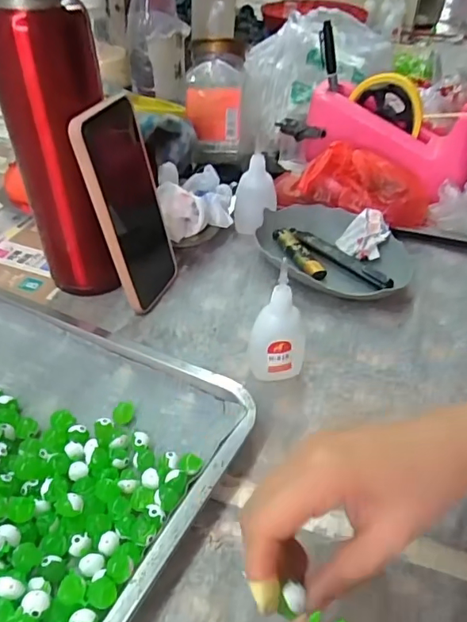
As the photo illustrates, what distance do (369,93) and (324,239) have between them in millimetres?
185

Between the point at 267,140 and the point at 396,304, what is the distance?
1.048 feet

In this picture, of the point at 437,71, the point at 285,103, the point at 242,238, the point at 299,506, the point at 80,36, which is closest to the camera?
the point at 299,506

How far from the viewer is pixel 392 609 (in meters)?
0.264

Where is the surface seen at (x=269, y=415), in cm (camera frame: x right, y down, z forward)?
(2.8, 8.3, 37.8)

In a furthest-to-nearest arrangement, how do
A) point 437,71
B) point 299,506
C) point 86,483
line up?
1. point 437,71
2. point 86,483
3. point 299,506

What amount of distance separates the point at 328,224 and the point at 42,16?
31.0 cm

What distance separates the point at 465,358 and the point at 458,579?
20.0cm

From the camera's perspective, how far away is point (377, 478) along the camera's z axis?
0.664 feet

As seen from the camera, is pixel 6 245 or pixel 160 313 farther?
pixel 6 245

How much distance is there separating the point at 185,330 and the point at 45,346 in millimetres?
119

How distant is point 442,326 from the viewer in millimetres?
461

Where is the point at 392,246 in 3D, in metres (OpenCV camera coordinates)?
(0.164, -0.061, 0.538)

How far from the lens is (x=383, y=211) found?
55.3cm

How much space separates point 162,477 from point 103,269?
234 millimetres

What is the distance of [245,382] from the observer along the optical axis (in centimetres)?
40.6

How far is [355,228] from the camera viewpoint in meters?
0.546

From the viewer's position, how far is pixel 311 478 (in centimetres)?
19.7

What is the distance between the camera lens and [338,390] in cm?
40.3

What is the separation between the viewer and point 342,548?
20.5 cm

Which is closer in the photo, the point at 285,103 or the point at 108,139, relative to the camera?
the point at 108,139

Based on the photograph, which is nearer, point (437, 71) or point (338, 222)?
point (338, 222)

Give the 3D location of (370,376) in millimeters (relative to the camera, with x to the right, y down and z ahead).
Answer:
(115, 57, 414)
